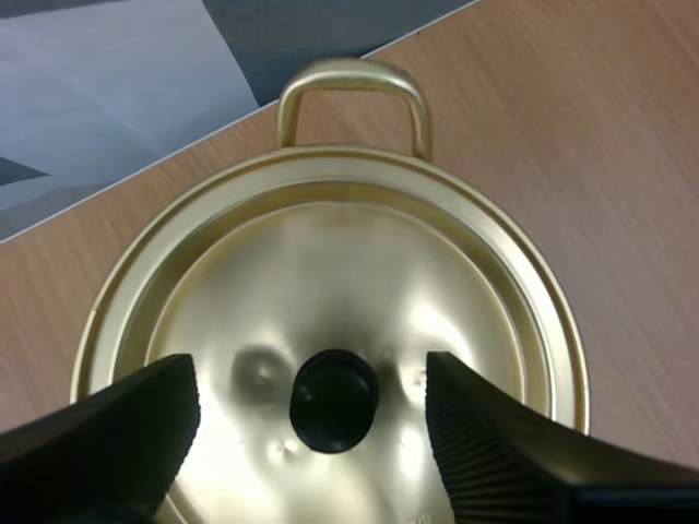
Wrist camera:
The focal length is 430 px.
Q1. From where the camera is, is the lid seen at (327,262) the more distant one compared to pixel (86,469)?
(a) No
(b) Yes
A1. b

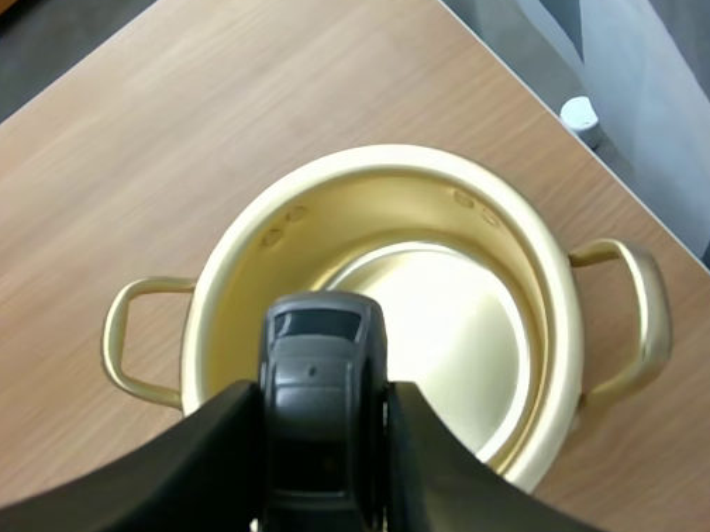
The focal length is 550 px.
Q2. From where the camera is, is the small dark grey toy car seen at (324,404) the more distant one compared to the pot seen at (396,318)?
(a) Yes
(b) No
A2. b

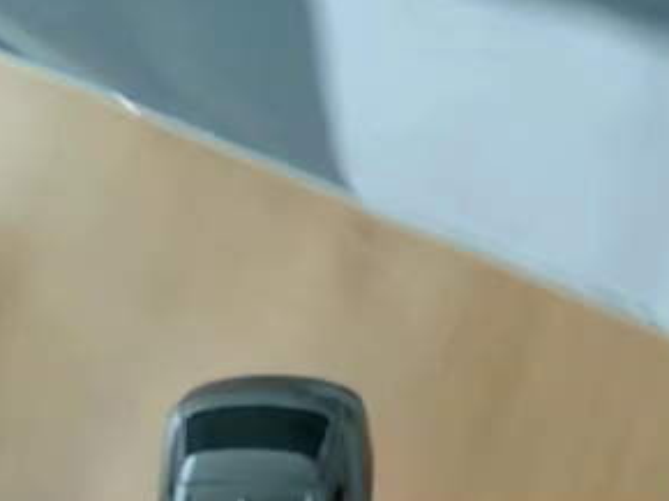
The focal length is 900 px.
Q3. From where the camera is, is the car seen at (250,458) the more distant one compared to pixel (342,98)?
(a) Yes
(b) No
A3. b

